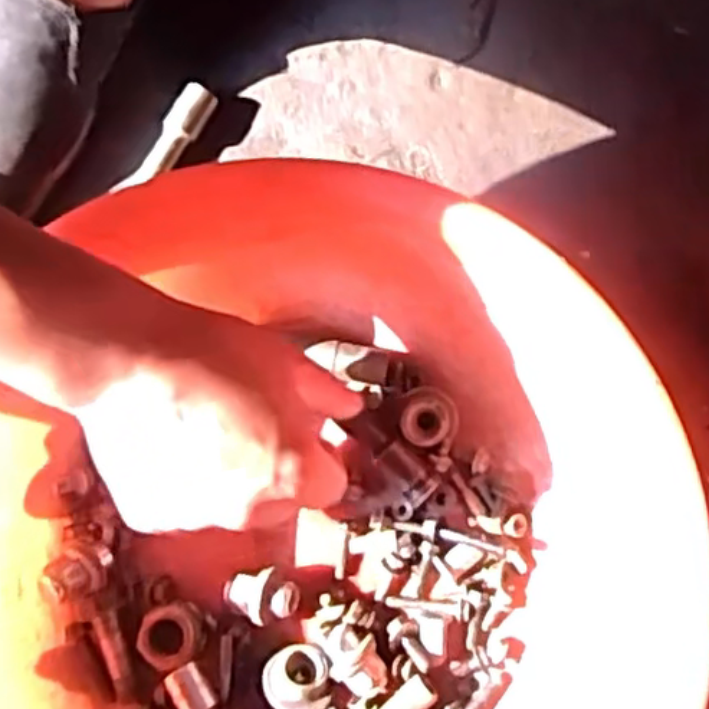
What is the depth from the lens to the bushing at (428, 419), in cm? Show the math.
Edges: (428, 388), (428, 449)
Real size across the line of sight ≈ 3.4 cm
Size in the image = 449 − 388 = 61 px
Focal length ≈ 870 px
Depth = focal length × real size / size in the image = 870 × 3.4 / 61 = 48.5 cm
